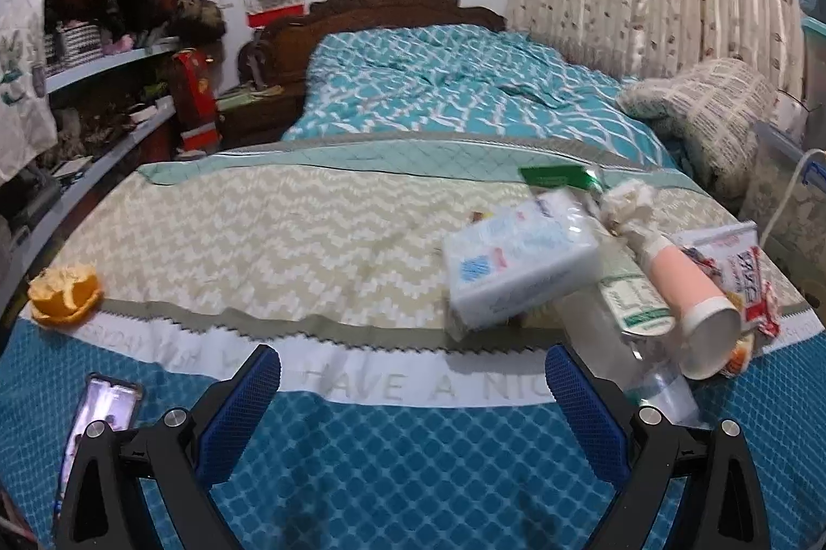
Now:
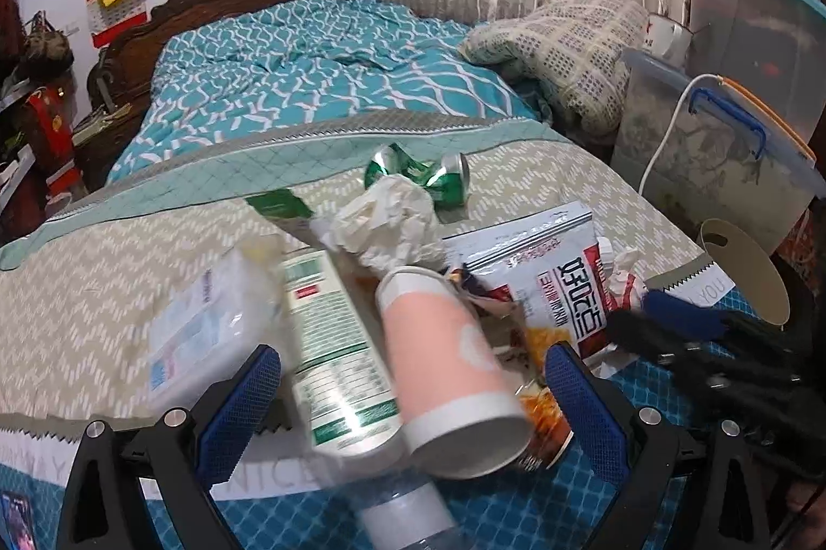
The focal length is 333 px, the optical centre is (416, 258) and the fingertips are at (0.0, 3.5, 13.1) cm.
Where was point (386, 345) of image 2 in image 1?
[654, 278]
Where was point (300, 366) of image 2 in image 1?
[606, 279]
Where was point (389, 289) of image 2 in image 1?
[655, 244]
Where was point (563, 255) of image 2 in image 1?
[740, 248]
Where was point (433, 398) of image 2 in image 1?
[700, 297]
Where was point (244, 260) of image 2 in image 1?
[571, 200]
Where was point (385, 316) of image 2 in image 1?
[652, 261]
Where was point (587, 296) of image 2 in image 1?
[752, 277]
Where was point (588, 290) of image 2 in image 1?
[753, 273]
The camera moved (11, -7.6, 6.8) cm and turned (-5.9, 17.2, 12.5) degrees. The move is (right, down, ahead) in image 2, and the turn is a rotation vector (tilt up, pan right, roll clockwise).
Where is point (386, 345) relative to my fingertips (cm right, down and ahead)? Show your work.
Same point in image 1: (654, 278)
Lens distortion: too large to triangulate
Estimated depth: about 15.3 cm
Right of the camera = (x - centre x) * depth / focal length = (386 - 416) * 15.3 / 333 = -1.4 cm
Down from the camera = (y - centre y) * depth / focal length = (345 - 258) * 15.3 / 333 = 4.0 cm
From the fingertips = (right, down, depth) - fingertips = (-1.4, 4.0, 15.3) - (0.0, 3.5, 13.1) = (-1.4, 0.5, 2.2) cm
Between the fingers? no
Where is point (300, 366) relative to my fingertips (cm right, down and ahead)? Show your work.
Same point in image 1: (606, 279)
Lens distortion: too large to triangulate
Estimated depth: about 13.9 cm
Right of the camera: about -5.2 cm
Down from the camera: about 4.9 cm
From the fingertips = (right, down, depth) - fingertips = (-5.2, 4.9, 13.9) - (0.0, 3.5, 13.1) = (-5.2, 1.4, 0.8) cm
Between the fingers? no
